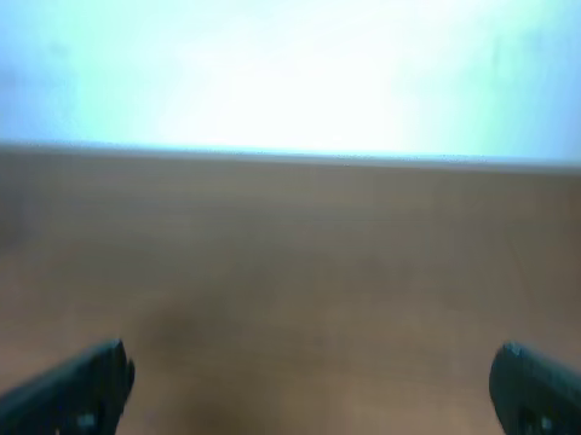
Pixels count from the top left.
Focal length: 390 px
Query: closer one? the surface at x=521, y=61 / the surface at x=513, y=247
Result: the surface at x=513, y=247
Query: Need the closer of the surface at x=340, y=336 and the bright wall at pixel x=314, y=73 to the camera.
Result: The surface at x=340, y=336, I think.
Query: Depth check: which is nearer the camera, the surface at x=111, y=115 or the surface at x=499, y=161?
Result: The surface at x=499, y=161 sits closer.
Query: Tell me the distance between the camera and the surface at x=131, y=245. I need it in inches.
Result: Roughly 19.9 inches.
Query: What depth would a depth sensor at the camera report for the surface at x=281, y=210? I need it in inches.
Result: 21.6 inches or so.
